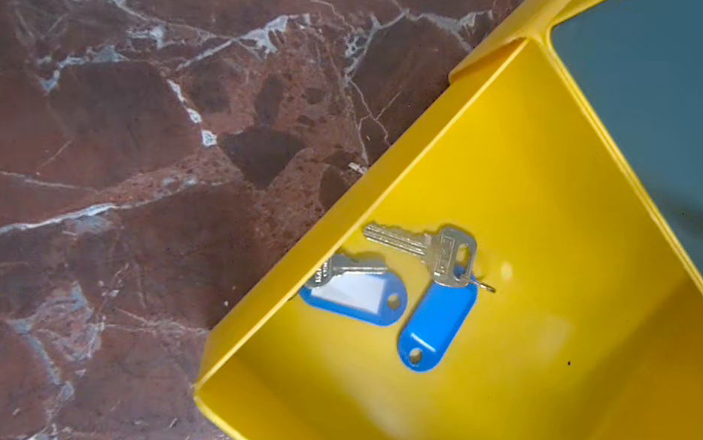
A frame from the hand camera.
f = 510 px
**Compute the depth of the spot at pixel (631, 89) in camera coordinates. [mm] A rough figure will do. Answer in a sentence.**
From where the picture was taken, the spot at pixel (631, 89) is about 140 mm away.

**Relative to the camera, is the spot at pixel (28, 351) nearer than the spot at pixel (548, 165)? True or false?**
true

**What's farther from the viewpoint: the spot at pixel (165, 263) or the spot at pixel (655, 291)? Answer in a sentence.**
Looking at the spot at pixel (165, 263) and the spot at pixel (655, 291), the one further back is the spot at pixel (655, 291).

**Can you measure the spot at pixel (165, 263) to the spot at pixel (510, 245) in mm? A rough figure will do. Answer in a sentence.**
The actual distance between the spot at pixel (165, 263) and the spot at pixel (510, 245) is close to 151 mm.

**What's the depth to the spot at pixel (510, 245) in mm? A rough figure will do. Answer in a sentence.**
In camera coordinates, the spot at pixel (510, 245) has a depth of 238 mm.

